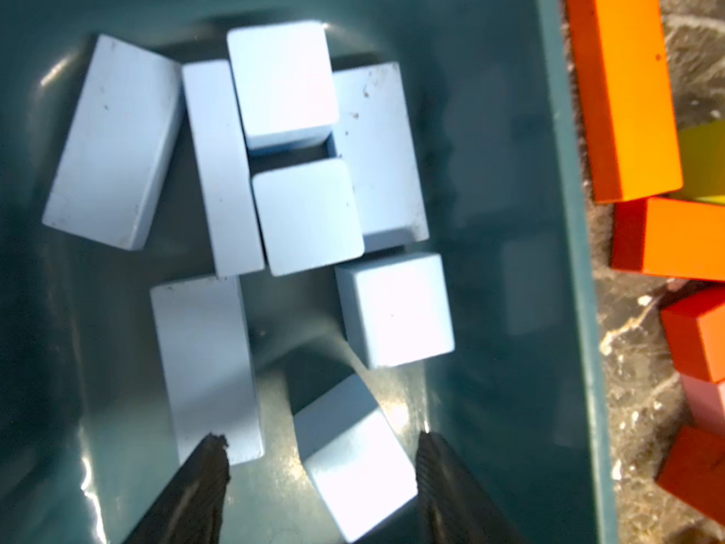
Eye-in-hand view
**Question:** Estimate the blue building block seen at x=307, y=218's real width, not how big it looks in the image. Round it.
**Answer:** 0.03 m

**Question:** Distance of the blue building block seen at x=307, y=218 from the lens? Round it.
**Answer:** 0.11 m

